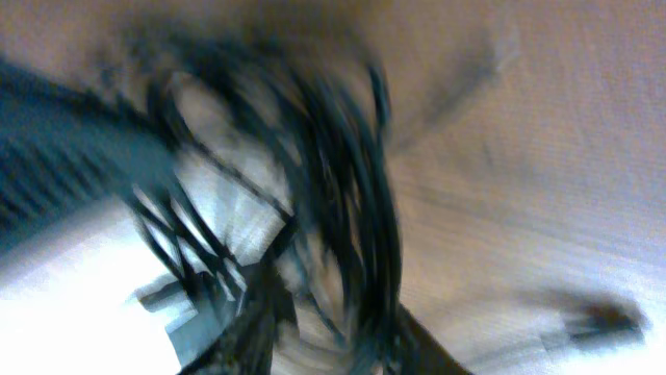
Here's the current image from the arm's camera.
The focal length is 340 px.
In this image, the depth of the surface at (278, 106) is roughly 0.18 meters.
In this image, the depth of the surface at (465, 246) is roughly 0.16 meters.
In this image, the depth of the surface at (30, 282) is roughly 0.30 meters.
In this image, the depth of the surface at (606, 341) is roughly 0.14 meters.
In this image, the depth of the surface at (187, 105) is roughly 0.20 meters.
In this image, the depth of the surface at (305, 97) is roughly 0.17 meters.
